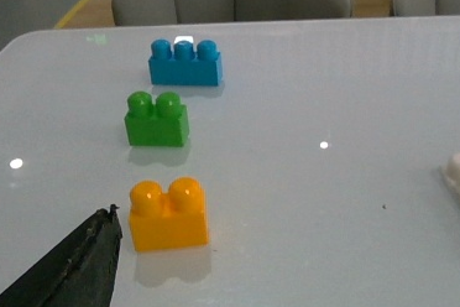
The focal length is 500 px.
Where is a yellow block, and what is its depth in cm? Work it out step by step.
Pixel: (168, 213)
Endpoints: (128, 218), (206, 210)
Size in pixels = √((206 − 128)² + (218 − 210)²) = 78 px
Physical size ≈ 6.4 cm
Distance from the camera = focal length × physical size / size in pixels = 500 × 6.4 / 78 = 41.0 cm
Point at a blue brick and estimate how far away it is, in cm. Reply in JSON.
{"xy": [184, 61], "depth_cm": 66.0}
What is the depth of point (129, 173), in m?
0.52
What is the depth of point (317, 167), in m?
0.52
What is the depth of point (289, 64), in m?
0.73
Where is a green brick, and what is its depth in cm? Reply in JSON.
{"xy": [158, 118], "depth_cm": 53.4}
